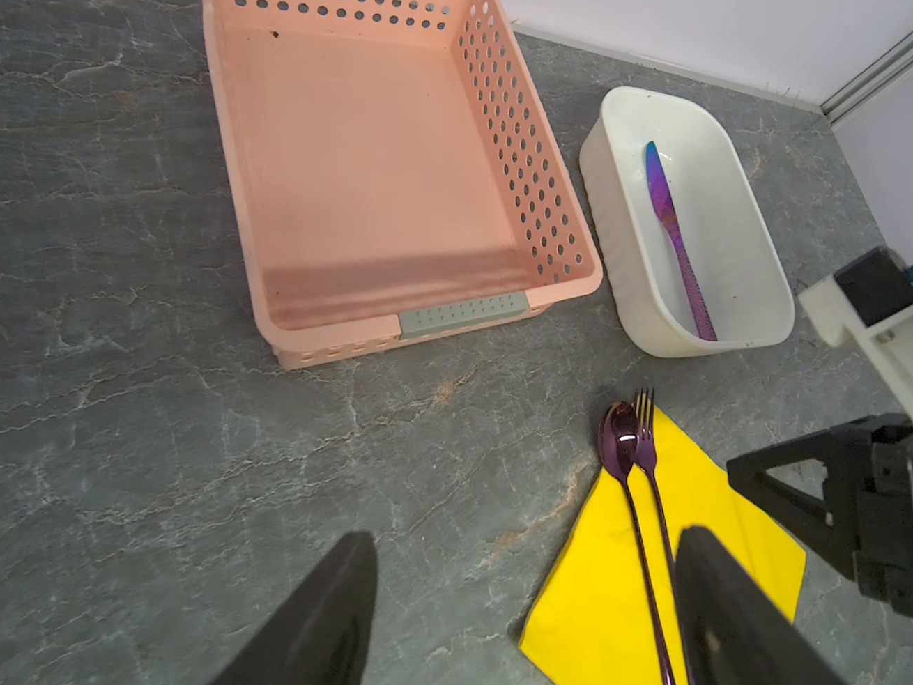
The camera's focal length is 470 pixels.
if the hand moves 20 cm straight ahead, does it still fall short of the knife at (674,227)
Answer yes or no. yes
From the wrist camera view, how far is the white tub at (618,285) from the fingertips, in cm? No need to be exact. approximately 34 cm
Lateral offset, tool tip to the knife at (674,227), in cm? No need to be exact. 16 cm right
What's the approach-axis offset to the pink perforated basket at (507,119) from the fingertips, in cm? No need to be exact. approximately 35 cm
To aim at the pink perforated basket at (507,119), where should the TCP go, across and up or down, in cm? No need to be exact. 0 cm left, 3 cm up
